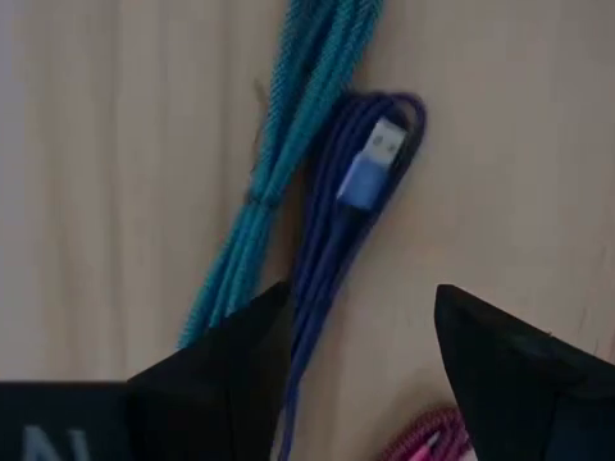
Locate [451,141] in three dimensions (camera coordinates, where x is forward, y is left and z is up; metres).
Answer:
(0.146, -0.052, 0.032)

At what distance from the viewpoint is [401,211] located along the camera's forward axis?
0.151 meters

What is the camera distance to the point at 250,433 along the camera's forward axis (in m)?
0.068

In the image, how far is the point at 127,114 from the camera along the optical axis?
0.150m

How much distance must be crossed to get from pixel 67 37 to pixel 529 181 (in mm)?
170

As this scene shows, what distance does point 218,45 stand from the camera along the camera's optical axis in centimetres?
14.4

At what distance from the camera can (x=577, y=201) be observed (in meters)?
0.147

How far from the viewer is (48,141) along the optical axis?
15.2 cm

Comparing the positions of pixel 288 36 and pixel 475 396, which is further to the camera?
pixel 288 36

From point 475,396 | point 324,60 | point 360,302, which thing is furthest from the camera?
point 360,302

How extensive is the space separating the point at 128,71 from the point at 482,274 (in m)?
0.147

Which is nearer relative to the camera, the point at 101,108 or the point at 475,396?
the point at 475,396

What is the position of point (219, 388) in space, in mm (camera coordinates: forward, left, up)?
(57, 12, -22)

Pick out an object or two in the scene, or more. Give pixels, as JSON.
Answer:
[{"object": "teal cable", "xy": [287, 142]}, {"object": "dark blue cable", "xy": [351, 223]}]

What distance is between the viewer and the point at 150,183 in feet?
0.504

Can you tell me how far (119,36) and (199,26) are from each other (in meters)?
0.027

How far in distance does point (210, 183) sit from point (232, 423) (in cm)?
10.6

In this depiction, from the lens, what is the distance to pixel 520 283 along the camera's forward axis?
15.4 centimetres
